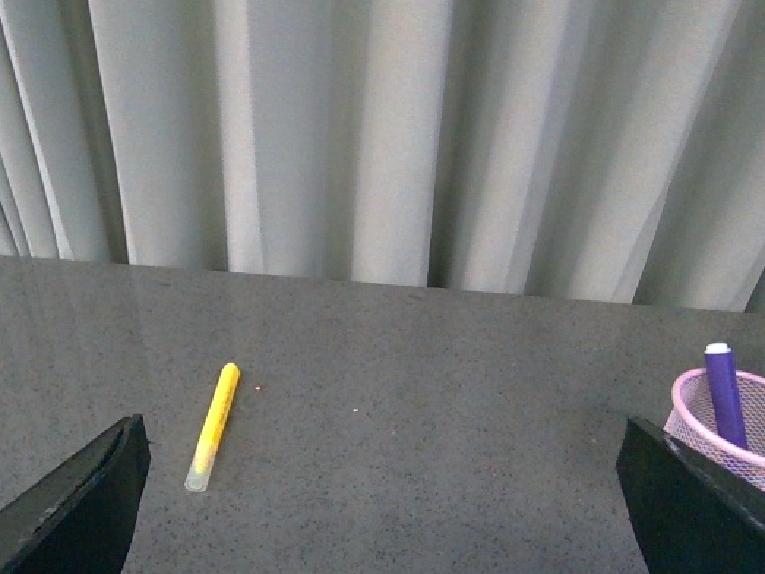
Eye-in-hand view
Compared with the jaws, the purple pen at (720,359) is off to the right.
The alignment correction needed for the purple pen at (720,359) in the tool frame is 0.250 m right and 0.143 m down.
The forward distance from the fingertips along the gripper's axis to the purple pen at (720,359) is 0.236 m.
